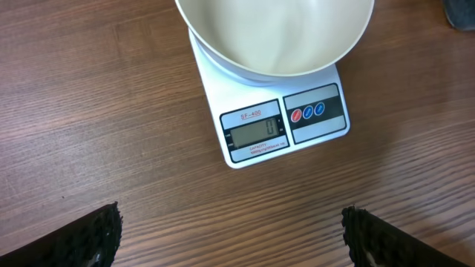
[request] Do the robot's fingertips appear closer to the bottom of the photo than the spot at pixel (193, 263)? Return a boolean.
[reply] false
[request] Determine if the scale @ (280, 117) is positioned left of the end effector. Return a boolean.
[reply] false
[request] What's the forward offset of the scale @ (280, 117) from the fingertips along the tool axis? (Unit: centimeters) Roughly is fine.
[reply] approximately 18 cm
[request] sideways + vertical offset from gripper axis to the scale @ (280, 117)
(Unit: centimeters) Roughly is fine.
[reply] 5 cm right; 3 cm down
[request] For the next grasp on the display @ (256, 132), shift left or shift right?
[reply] right
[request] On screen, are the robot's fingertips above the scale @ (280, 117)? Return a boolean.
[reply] false
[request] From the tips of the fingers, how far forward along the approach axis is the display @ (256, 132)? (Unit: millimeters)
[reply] approximately 166 mm
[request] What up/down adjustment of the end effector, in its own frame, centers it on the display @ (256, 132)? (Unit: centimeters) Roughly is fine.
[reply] 4 cm down
